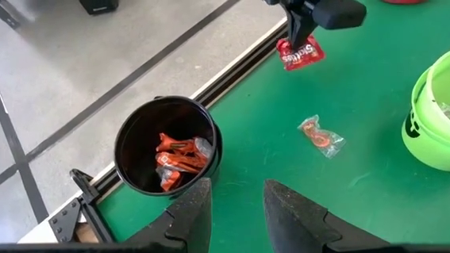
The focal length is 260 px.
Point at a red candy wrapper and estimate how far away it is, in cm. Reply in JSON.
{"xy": [309, 55], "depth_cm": 44.8}
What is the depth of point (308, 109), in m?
0.451
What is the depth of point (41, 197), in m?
1.470
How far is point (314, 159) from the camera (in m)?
0.413
